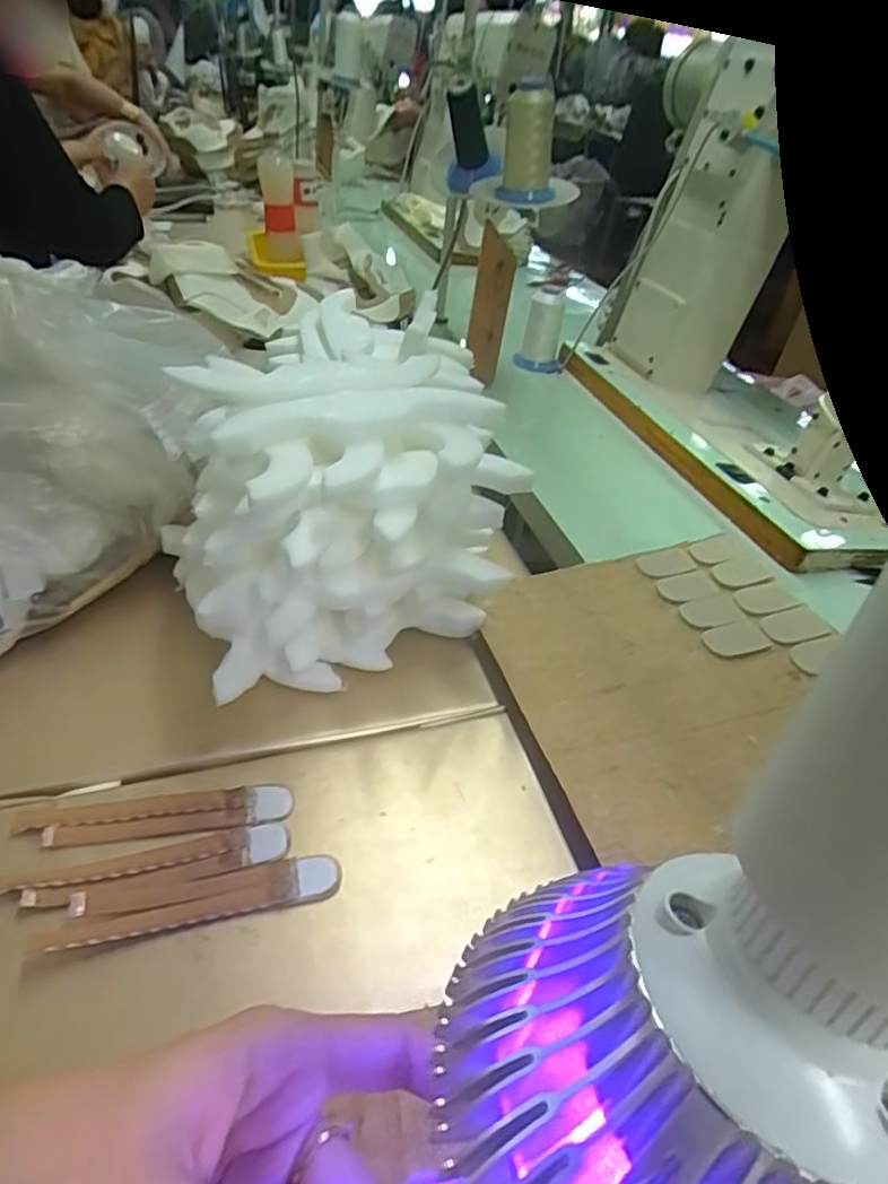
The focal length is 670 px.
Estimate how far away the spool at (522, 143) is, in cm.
71.6
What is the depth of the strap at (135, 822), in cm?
40.3
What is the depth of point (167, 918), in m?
0.36
